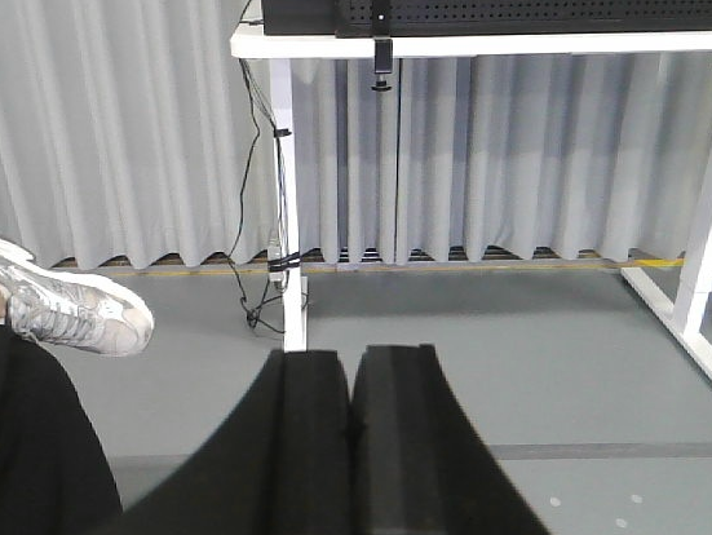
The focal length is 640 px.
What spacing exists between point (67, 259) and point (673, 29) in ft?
5.861

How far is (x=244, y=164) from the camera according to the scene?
187.9 cm

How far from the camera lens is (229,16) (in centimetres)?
168.7

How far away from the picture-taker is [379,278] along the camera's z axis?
200.7 centimetres

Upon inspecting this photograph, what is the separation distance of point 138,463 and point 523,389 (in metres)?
0.875

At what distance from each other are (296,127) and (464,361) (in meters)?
0.810

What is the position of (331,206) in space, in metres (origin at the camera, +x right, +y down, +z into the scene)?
(-0.075, -0.186, 1.928)

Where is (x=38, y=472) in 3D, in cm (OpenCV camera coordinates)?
(-36.1, 23.2, 74.2)

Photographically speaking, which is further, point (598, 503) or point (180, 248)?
point (180, 248)

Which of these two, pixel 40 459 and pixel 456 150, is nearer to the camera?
pixel 40 459

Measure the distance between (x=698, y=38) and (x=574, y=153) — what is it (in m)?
0.811

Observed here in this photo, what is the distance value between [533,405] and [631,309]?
0.554 metres

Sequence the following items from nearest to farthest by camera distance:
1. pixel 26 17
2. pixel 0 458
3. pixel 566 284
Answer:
pixel 0 458 → pixel 26 17 → pixel 566 284

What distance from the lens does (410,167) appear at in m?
1.886

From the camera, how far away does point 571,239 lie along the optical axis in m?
2.021

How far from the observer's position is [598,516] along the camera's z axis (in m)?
1.221

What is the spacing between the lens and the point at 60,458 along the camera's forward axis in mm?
749

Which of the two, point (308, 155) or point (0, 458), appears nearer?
point (0, 458)

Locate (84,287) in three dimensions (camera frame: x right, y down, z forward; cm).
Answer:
(-37.2, 2.7, 87.9)

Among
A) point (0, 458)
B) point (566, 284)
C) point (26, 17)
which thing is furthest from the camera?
point (566, 284)

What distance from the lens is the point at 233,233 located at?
1979mm

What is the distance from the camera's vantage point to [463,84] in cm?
179.9

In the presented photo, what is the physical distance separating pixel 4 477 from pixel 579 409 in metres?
1.179
